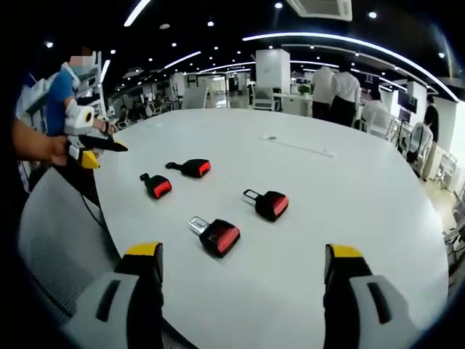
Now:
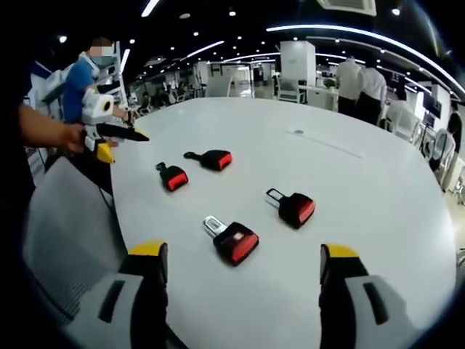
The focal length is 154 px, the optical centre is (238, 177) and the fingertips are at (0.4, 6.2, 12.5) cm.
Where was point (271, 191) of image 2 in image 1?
[247, 192]
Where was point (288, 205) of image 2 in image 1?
[263, 202]
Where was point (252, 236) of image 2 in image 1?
[234, 230]
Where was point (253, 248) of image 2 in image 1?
[235, 240]
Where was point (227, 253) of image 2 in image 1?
[213, 247]
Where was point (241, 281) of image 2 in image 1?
[228, 271]
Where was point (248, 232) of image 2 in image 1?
[230, 226]
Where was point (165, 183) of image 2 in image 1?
[150, 191]
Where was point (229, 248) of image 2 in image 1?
[215, 242]
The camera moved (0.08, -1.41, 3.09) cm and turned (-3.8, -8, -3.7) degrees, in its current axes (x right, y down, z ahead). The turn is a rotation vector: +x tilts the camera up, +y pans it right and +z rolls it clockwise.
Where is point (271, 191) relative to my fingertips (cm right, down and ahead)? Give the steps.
Same point in image 1: (247, 192)
Lens distortion: small
Without the rotation = (247, 192) rotated by (3.8, 8, 3.7) degrees = (268, 183)
Shift in y = 183 − 191 = -8 px, too small to triangulate
Estimated depth ≈ 28.5 cm
Right of the camera ≈ 6.3 cm
Down from the camera ≈ 2.6 cm
From the fingertips = (right, down, depth) − fingertips = (6.3, 2.6, 28.5) − (0.4, 6.2, 12.5) = (5.9, -3.6, 16.0) cm
Is that point where the fingertips would close? no
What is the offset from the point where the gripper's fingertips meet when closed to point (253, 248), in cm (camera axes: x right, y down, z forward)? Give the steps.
Same point in image 1: (235, 240)
Lens distortion: small
Without the rotation = (235, 240) rotated by (3.8, 8, 3.7) degrees = (253, 229)
Shift in y = 229 − 248 = -19 px
Pixels from centre = 229 − 177 = 52 px
Depth = (focal length × move down − pixels from centre × move ahead) / shift = (154 × (-1.41) − 52 × 3.09) / (-19) = (-217.14 − 160.68) / (-19) = -377.82 / (-19) = 19.9 cm
Right of the camera ≈ 2.1 cm
Down from the camera ≈ 9.9 cm
From the fingertips = (right, down, depth) − fingertips = (2.1, 9.9, 19.9) − (0.4, 6.2, 12.5) = (1.7, 3.7, 7.4) cm
Is that point where the fingertips would close? no
